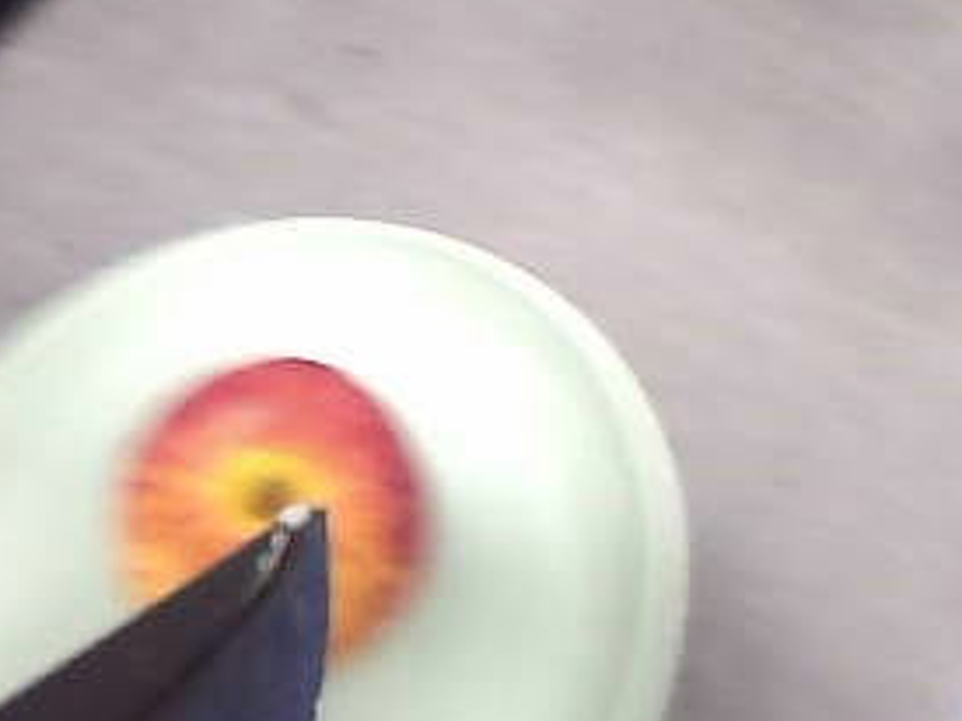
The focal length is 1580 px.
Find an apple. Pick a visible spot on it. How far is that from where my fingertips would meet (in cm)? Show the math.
Where the fingertips would meet: at (658, 557), depth ≈ 13.3 cm
Apple: at (271, 435), depth ≈ 37.3 cm
Forward = object depth − fingertip depth = 37.3 − 13.3 = 24.0 cm
Right of the fingertips ≈ -9.1 cm
Down from the fingertips ≈ 2.0 cm
Straight-line distance = √(forward² + right² + down²) = √(24.0² + (-9.1)² + 2.0²) = 25.7 cm
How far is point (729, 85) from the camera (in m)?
0.47
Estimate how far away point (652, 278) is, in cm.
43.9
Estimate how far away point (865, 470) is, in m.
0.41
